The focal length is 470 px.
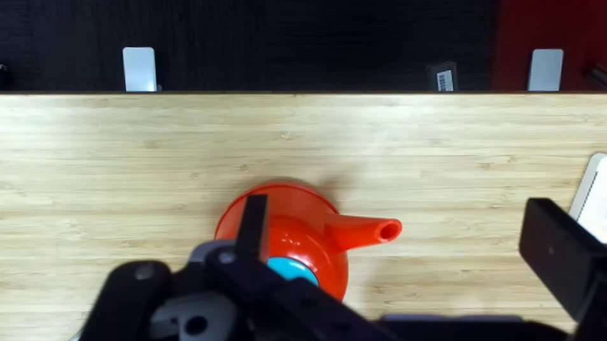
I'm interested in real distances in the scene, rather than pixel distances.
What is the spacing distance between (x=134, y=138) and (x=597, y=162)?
1.241 feet

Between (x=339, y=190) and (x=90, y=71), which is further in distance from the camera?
(x=90, y=71)

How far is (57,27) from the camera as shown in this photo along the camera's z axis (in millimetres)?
1221

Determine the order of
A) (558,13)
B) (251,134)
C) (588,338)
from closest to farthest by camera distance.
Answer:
1. (588,338)
2. (251,134)
3. (558,13)

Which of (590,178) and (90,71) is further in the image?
(90,71)

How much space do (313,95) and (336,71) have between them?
902mm

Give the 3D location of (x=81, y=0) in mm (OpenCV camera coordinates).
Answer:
(-571, -439, 1202)

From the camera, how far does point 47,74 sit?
4.110 feet

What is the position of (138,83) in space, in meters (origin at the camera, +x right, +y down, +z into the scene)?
(-0.439, -0.231, 1.245)

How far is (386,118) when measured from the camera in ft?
1.241

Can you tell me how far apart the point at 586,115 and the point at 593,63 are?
40.94 inches

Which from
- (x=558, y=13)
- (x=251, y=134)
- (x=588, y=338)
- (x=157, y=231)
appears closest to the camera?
(x=588, y=338)

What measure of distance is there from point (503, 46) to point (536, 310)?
38.25 inches

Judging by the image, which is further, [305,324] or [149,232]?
[149,232]

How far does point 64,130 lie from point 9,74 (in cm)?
107.6

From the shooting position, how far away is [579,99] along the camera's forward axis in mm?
374

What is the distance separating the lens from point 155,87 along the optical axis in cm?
125.4

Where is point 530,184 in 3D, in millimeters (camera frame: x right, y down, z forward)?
(193, 12, 395)

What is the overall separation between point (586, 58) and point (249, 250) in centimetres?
138.3

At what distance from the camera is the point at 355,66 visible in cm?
124.5

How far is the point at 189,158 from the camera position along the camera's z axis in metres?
0.388

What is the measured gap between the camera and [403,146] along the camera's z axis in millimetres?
386

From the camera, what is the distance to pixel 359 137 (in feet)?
1.257
